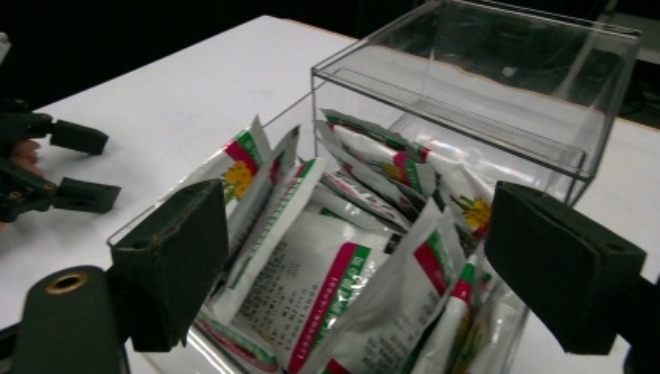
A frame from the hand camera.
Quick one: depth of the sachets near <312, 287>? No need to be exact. about 145 mm
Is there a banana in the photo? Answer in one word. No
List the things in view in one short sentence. There are printed packets, a clear plastic box with a lid, a white table and black grippers.
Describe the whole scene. A clear plastic box with its lid open sits on a white table, filled with shiny packets printed in green, red and yellow. Black gripper jaws reach in from both sides at the front, and another black gripper can be seen at the left edge. The background is dark.
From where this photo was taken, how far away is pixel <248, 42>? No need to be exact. about 497 mm
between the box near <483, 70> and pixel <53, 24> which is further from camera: pixel <53, 24>
